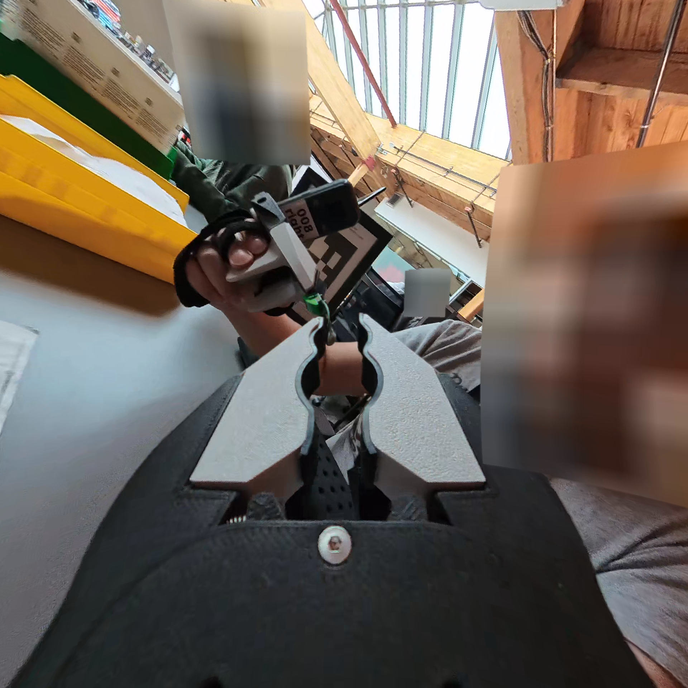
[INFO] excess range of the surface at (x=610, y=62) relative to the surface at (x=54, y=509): 205.6 centimetres.
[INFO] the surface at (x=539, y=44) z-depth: 216.0 centimetres.
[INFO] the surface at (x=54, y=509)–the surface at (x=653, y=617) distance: 46.5 centimetres.
